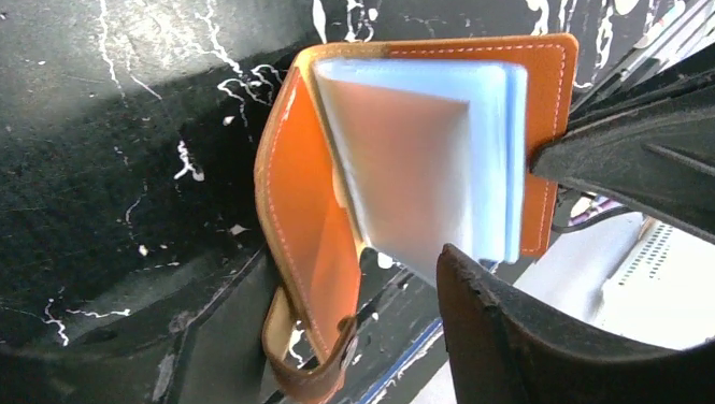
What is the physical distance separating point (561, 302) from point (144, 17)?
1.841ft

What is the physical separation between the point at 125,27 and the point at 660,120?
6.27 inches

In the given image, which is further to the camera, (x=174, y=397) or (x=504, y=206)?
(x=504, y=206)

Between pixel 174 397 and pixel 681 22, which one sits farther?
pixel 681 22

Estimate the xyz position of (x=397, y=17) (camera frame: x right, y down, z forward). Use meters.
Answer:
(0.017, -0.076, 0.190)

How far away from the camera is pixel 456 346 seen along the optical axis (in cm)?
11.6

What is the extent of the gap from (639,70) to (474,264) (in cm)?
41.4

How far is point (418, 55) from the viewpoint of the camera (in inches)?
5.79

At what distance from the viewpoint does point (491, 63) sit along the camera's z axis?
0.449 ft

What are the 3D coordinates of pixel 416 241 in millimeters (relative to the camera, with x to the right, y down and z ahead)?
(23, 15, 183)

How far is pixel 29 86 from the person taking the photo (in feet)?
0.37

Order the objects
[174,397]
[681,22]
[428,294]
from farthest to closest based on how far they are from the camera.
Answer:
1. [681,22]
2. [428,294]
3. [174,397]

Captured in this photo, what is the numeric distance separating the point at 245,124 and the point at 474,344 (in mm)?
105

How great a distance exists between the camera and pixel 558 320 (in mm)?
82

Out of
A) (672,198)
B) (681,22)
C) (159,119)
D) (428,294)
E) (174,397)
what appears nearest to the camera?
(174,397)

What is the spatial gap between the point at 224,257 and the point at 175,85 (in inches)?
2.64

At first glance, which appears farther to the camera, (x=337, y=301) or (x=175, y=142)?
(x=337, y=301)

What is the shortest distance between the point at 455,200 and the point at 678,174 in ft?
0.25

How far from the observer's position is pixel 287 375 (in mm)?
124

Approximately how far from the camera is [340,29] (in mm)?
172

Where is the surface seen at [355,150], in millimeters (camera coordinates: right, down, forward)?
(-1, -18, 166)

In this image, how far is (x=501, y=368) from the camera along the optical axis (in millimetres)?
80

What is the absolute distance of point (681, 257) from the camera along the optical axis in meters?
0.71
